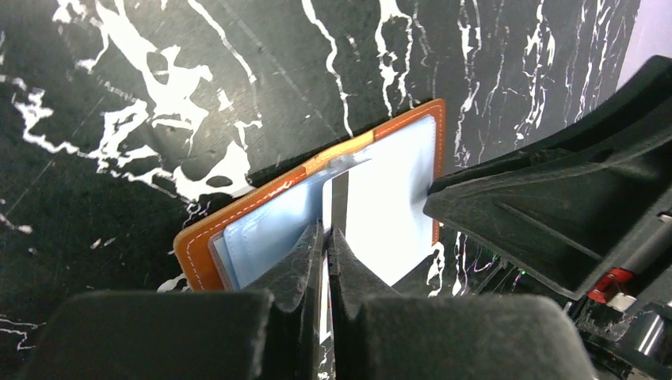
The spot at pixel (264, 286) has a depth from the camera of 3.3 inches.
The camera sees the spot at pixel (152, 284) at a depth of 4.8 inches.
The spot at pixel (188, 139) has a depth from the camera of 4.5 inches.
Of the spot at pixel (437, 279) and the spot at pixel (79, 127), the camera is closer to the spot at pixel (79, 127).
